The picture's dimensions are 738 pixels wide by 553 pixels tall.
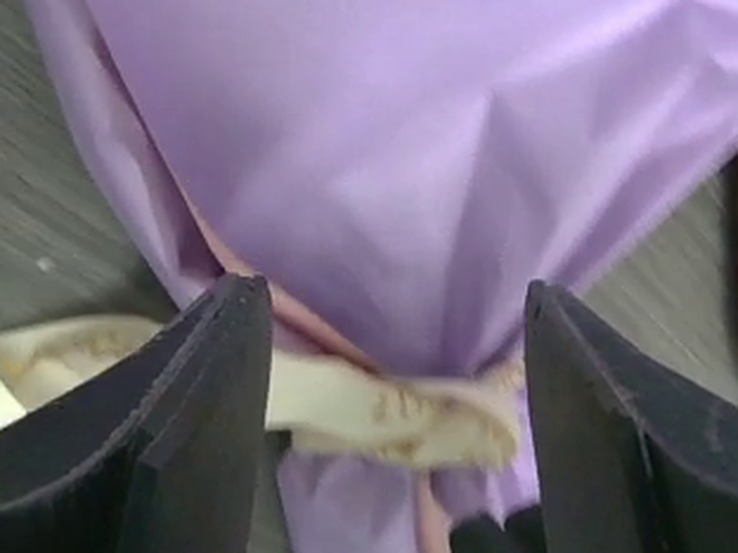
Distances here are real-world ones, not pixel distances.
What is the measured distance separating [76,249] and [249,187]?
5.0 cm

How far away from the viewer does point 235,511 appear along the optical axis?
0.124 meters

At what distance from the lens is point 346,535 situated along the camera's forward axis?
0.887 feet

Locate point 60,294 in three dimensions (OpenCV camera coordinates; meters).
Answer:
(-0.077, 0.004, 0.237)

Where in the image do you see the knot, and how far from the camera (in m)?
(415, 419), 0.236 m

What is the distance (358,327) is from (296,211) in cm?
3.9

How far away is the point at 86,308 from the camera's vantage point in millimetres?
243

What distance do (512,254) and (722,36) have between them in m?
0.079

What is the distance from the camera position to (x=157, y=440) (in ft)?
0.287

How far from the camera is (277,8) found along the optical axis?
19.2cm

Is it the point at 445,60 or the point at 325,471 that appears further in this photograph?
the point at 325,471

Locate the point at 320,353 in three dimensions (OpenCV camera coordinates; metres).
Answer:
(-0.011, 0.018, 0.227)

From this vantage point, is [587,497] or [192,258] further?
[192,258]

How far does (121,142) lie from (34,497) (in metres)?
0.142

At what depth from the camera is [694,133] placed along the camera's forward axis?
24.5 centimetres

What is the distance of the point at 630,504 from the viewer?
0.272 ft

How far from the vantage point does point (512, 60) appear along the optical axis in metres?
0.222

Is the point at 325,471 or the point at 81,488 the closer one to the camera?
the point at 81,488
